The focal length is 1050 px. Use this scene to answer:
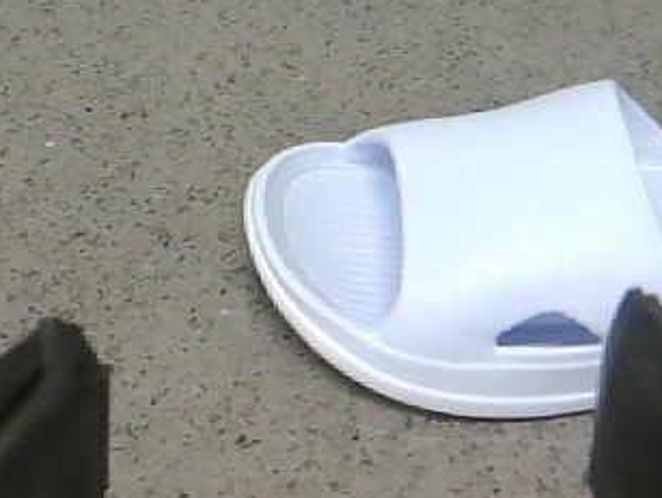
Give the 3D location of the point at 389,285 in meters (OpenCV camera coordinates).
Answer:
(0.018, 0.011, 0.326)

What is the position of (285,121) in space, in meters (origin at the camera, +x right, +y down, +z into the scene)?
(-0.017, -0.049, 0.403)

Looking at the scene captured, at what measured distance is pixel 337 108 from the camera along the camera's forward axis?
1.342 feet

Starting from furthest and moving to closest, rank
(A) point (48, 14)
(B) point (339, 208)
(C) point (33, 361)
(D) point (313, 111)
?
(A) point (48, 14) → (D) point (313, 111) → (B) point (339, 208) → (C) point (33, 361)

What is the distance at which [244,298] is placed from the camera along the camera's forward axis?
349 millimetres

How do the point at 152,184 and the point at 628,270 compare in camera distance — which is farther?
the point at 152,184

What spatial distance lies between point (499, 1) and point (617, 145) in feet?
0.533

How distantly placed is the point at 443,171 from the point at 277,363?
7.9cm

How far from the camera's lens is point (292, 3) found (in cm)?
45.0

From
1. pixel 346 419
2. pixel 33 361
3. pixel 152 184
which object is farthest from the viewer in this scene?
pixel 152 184

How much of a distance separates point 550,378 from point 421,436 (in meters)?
0.042

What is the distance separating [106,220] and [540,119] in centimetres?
15.2

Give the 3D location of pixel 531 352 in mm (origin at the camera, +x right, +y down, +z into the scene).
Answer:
(59, 30, 310)

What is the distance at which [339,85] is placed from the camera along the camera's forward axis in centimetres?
41.7

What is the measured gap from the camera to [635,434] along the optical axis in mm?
111

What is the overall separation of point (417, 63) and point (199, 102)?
0.090 meters

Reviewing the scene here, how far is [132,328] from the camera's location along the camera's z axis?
34.0cm

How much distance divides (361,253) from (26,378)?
0.240 metres

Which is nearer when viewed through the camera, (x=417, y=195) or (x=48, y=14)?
(x=417, y=195)

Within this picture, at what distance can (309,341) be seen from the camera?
32.0cm

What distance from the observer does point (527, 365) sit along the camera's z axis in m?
0.310

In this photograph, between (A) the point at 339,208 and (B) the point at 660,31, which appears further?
(B) the point at 660,31

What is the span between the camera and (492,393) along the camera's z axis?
0.314 metres
